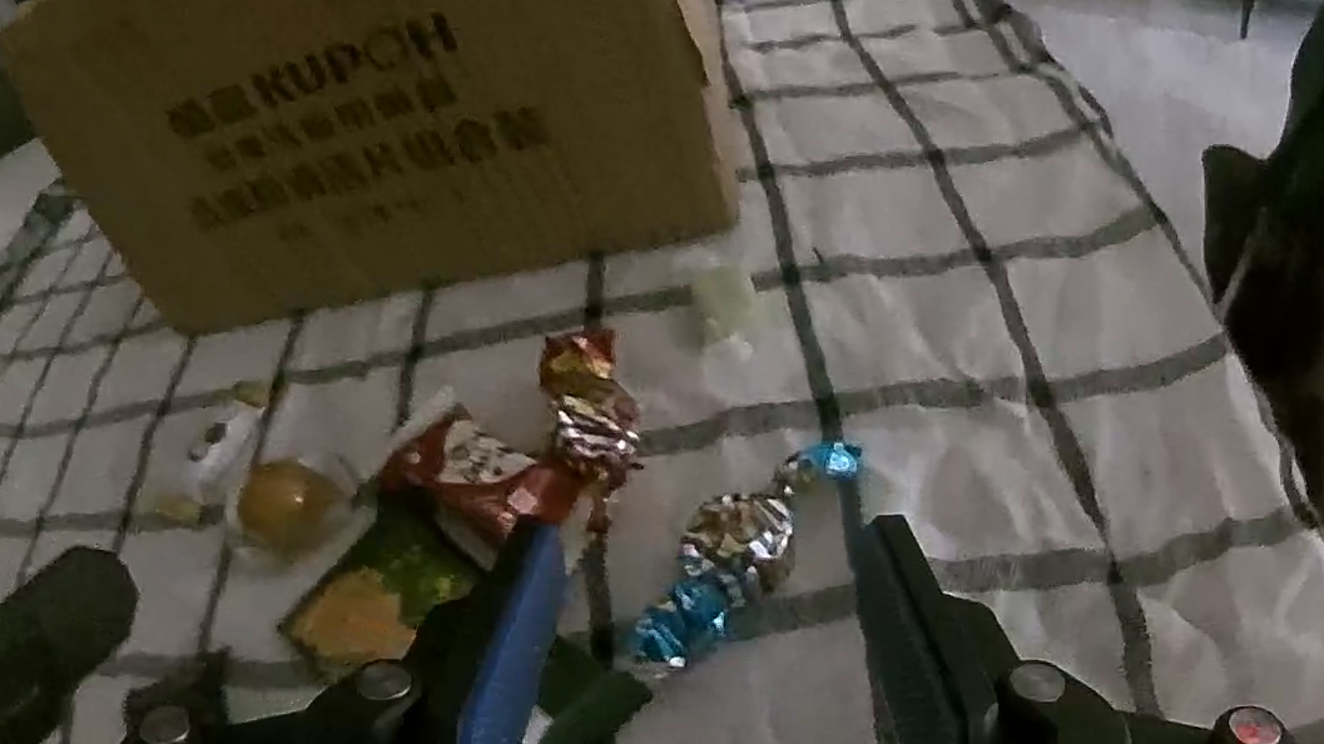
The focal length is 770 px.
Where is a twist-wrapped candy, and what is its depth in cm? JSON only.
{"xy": [735, 550], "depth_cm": 15.2}
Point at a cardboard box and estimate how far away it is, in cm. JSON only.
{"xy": [416, 48], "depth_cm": 18.8}
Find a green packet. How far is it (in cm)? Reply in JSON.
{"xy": [367, 613], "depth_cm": 15.9}
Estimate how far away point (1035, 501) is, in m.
0.159
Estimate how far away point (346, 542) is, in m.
0.188
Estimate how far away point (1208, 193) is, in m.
0.330
